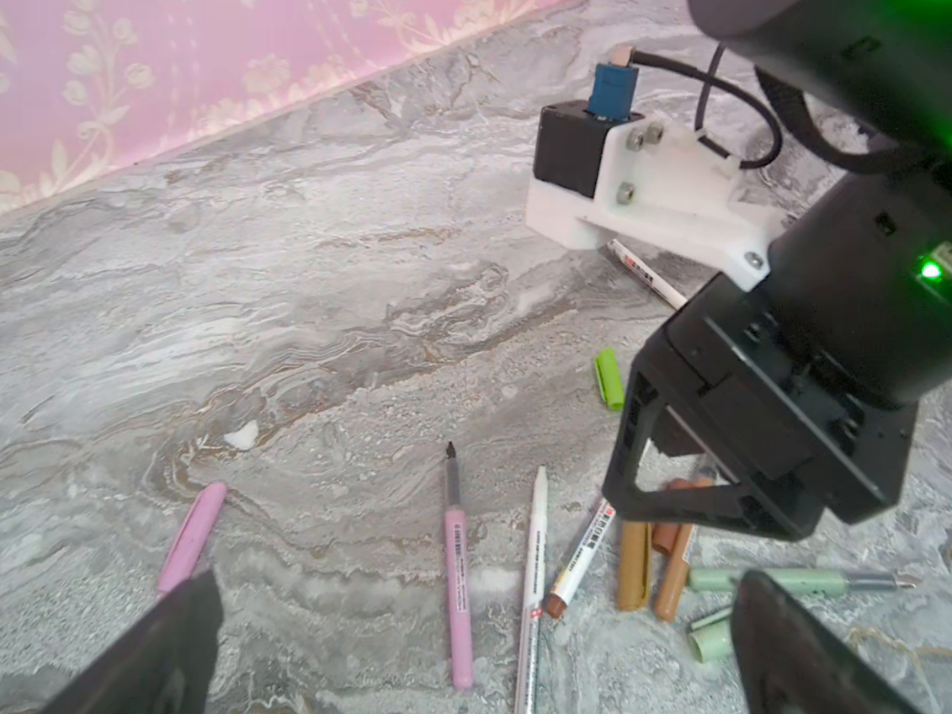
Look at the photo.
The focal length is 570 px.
[request] how far in front of the tool tip is the white pen @ (534, 574), along the approach
[reply] 14.6 centimetres.
[request] Would the pink pen @ (456, 525) remain out ahead of the end effector after it moves 30 centimetres forward? (yes/no)
[reply] No.
[request] Could you work out how far sideways the hand must move to line up with the white pen @ (534, 574)?
[reply] Right by 3.5 centimetres.
